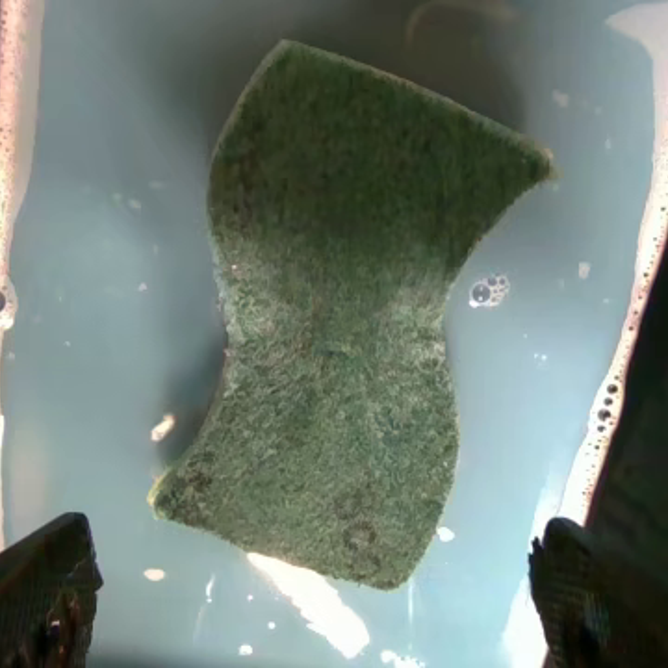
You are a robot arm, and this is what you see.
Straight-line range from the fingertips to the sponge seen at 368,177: 75 mm.
